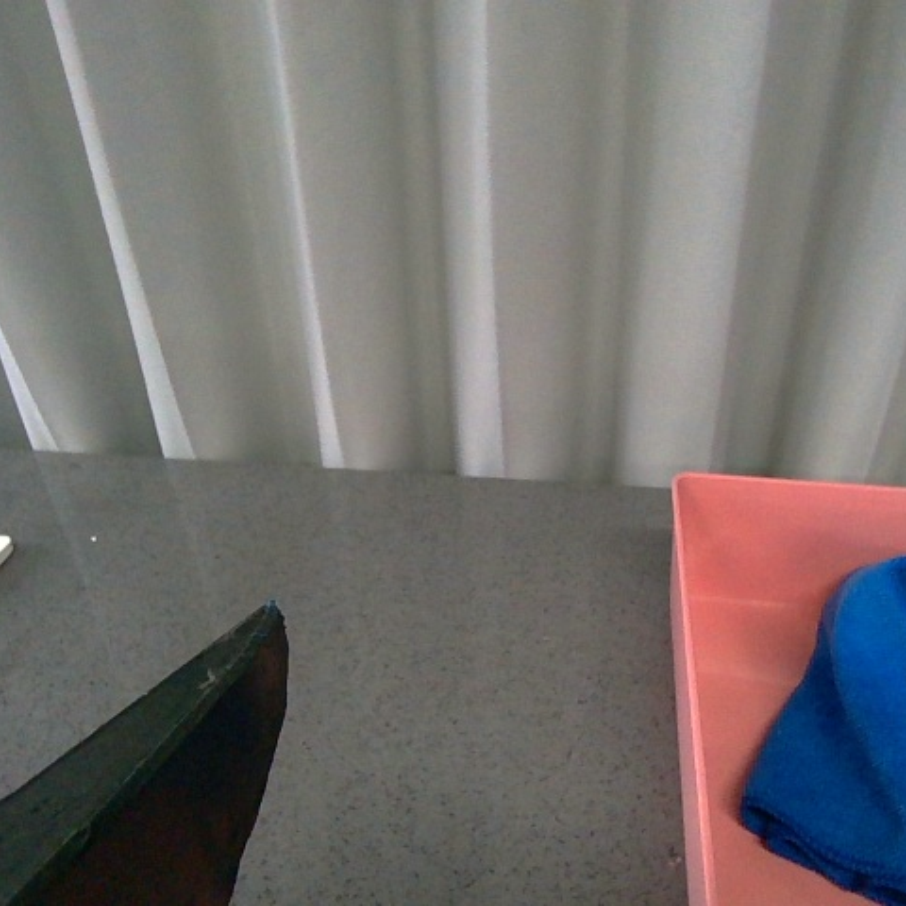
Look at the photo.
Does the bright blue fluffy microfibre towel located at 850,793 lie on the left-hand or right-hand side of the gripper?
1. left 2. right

2. right

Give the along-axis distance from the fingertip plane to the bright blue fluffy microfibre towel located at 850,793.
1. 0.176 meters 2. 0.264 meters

1. 0.176 meters

